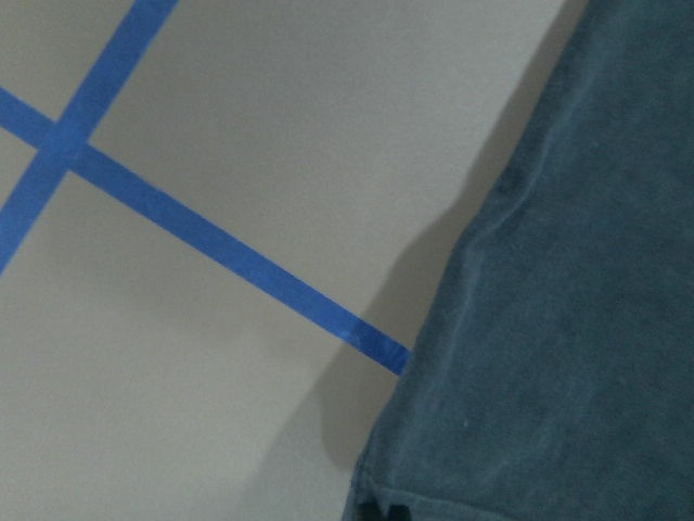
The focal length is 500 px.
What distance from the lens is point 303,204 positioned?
16.8 cm

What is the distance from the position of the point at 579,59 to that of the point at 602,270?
0.075 meters

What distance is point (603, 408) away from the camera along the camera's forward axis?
19.5 centimetres

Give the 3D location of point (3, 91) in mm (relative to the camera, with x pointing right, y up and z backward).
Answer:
(-103, 51, -150)

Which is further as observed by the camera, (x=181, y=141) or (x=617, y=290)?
(x=617, y=290)

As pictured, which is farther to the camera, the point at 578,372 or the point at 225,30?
the point at 578,372

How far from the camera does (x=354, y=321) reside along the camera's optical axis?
0.176 m

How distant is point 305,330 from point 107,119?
92mm

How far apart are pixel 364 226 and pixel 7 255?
0.114 metres

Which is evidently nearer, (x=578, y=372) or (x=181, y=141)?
(x=181, y=141)

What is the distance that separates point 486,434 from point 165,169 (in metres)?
0.145

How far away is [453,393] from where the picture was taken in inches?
7.11

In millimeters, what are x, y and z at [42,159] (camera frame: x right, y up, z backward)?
(-94, 32, -154)

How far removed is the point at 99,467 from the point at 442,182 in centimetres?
15.2

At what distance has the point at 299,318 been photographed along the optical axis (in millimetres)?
173

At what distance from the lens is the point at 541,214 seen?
17.8 centimetres

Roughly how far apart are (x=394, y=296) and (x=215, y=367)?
0.217 feet

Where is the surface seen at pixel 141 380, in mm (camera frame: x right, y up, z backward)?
(-69, -39, -169)

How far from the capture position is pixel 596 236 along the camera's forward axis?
0.183 meters

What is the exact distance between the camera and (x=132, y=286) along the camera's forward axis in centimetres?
16.4

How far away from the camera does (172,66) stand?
0.156 m
